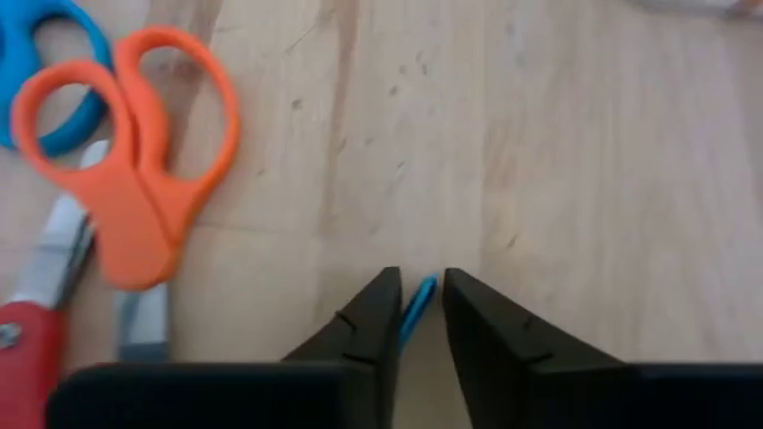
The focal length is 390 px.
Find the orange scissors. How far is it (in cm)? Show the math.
Pixel: (141, 203)
Endpoints: (74, 195), (233, 88)
Size in pixels = sqrt((233 - 74)^2 + (195 - 88)^2) = 192 px
True size: about 5.0 cm
Distance from the camera = focal length * true size / size in pixels = 390 * 5.0 / 192 = 10.2 cm
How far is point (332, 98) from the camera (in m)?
0.12
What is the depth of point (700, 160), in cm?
12.5
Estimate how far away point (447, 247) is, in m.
0.11
